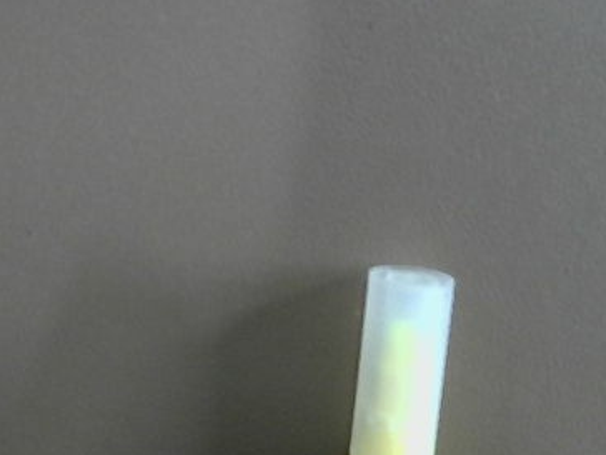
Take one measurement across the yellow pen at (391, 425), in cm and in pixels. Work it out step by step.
Actual size ≈ 1.5 cm
Edge pixels: (354, 421), (436, 430)
Size in the image = sqrt((436 - 354)^2 + (430 - 421)^2) = 82 px
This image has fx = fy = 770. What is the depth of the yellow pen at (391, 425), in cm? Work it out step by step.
Depth = focal length * actual size / size in the image = 770 * 1.5 / 82 = 14.1 cm
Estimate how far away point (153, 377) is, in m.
0.146
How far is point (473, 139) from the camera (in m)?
0.143
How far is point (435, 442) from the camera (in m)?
0.149
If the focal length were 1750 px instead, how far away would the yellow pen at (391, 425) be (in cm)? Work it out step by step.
Depth = focal length * actual size / size in the image = 1750 * 1.5 / 82 = 32.0 cm
